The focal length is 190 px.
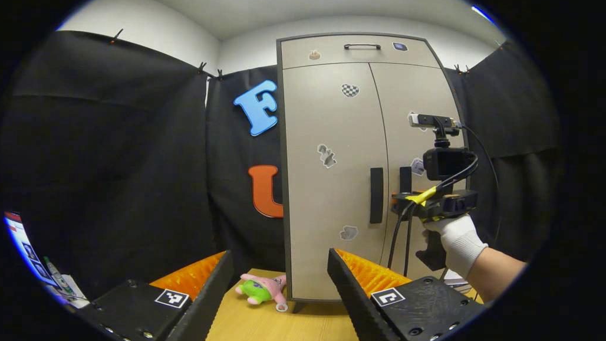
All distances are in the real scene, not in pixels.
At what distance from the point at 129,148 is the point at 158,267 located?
2.447ft

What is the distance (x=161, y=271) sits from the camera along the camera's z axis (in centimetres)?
68.3

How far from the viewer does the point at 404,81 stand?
0.533 meters

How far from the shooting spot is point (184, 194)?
0.925m

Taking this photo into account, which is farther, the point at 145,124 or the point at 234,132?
the point at 234,132

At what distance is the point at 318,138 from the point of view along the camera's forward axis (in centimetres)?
59.7

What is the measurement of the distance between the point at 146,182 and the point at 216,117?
2.181 feet

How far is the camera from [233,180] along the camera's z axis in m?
1.110

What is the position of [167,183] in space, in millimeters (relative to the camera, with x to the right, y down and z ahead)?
(-732, 83, 830)

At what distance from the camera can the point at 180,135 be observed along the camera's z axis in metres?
0.915

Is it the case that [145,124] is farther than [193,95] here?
No

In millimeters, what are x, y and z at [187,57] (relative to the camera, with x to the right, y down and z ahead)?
(-1036, -1207, 1202)

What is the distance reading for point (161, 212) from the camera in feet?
2.543

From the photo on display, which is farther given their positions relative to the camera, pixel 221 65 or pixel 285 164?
pixel 221 65

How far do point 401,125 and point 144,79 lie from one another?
1.267 metres

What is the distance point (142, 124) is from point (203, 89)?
53.8 centimetres

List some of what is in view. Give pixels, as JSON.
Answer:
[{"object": "white glove", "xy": [460, 242]}]

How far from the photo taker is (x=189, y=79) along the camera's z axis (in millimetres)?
943
